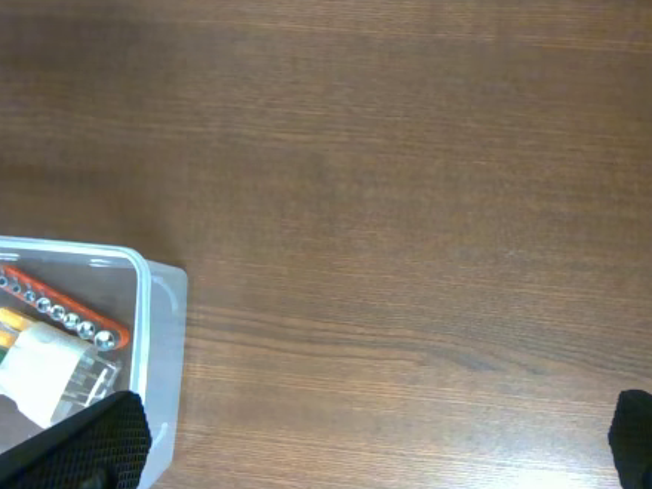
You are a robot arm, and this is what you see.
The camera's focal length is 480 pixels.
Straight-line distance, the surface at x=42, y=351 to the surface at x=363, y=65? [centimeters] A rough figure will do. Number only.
34
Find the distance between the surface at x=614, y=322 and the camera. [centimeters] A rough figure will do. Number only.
37
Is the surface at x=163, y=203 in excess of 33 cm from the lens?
yes
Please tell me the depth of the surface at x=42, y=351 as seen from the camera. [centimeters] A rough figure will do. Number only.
39
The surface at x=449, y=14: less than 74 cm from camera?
yes
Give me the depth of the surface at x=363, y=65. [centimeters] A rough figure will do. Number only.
41
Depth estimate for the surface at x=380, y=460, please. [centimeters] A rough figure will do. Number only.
39
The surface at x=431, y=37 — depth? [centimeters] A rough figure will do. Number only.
41
